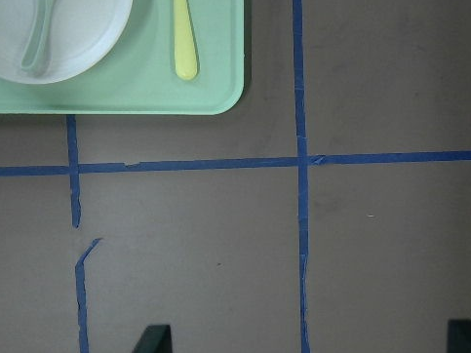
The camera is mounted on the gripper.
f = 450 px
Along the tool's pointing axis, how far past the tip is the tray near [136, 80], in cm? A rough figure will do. 33
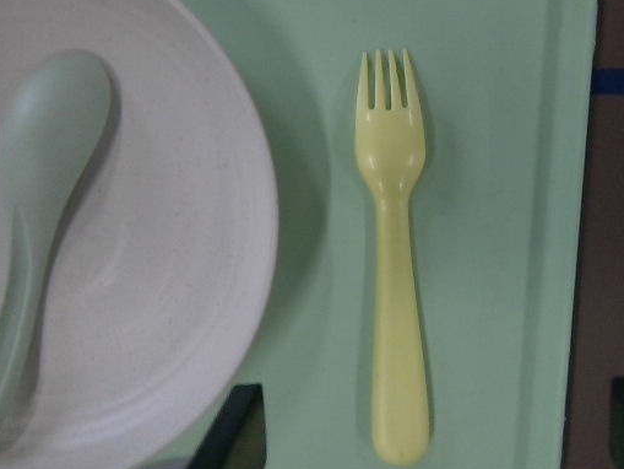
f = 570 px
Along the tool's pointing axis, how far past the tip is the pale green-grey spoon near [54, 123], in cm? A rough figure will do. 8
